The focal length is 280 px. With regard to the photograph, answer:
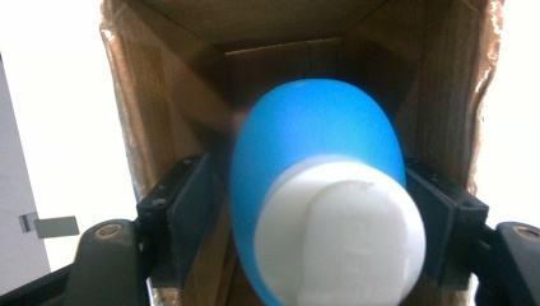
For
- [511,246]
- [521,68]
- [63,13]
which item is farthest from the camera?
[63,13]

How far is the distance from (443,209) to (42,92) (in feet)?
1.11

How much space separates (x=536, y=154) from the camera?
22.5cm

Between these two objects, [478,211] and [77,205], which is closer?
[478,211]

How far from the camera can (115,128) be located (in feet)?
0.86

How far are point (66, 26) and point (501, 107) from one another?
0.38 m

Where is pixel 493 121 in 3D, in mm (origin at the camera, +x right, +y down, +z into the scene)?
(183, -25, 223)

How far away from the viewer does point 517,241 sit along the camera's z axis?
62 millimetres

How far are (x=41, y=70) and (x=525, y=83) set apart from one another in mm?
422

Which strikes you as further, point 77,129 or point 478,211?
point 77,129

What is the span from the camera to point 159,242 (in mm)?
70

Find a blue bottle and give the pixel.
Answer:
[319, 172]

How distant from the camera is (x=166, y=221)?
2.70 inches

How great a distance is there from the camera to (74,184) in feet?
0.93

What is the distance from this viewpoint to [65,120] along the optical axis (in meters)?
0.27

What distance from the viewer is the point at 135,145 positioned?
7.8cm

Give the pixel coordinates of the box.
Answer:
(191, 82)

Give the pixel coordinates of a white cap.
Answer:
[340,232]

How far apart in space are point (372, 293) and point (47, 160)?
1.098 feet

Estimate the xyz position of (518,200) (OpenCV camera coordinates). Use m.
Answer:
(0.227, 0.044, 0.248)
